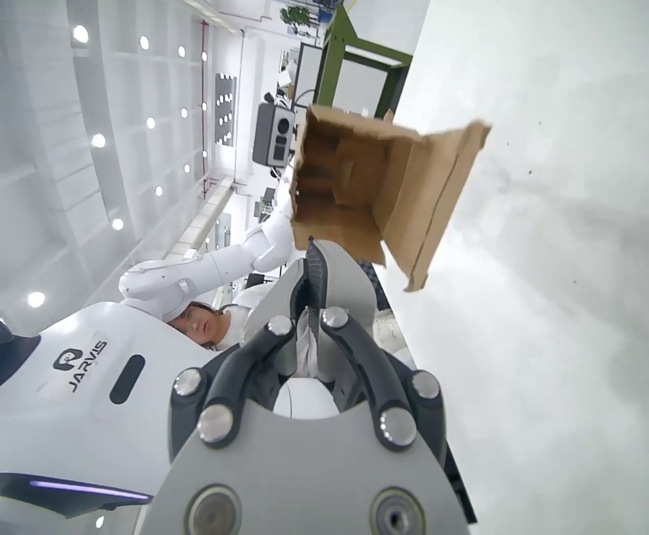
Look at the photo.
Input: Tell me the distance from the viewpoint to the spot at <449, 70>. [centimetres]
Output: 38.6 cm or so.
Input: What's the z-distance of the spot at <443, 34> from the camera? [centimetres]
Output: Around 40.4 cm.
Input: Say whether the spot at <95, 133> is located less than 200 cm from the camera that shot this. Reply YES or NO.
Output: NO
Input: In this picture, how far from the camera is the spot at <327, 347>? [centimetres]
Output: The depth is 8.6 cm.
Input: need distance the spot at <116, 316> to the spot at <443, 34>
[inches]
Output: About 29.6 in, straight-line.
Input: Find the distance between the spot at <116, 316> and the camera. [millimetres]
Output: It's 385 mm away.
